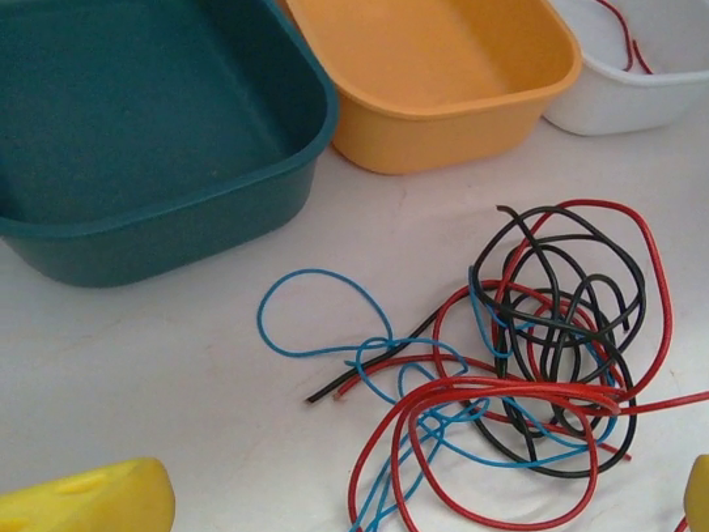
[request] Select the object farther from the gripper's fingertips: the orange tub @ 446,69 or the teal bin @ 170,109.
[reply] The orange tub
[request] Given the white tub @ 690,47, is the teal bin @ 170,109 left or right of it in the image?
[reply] Left
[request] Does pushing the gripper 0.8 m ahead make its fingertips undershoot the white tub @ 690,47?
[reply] No
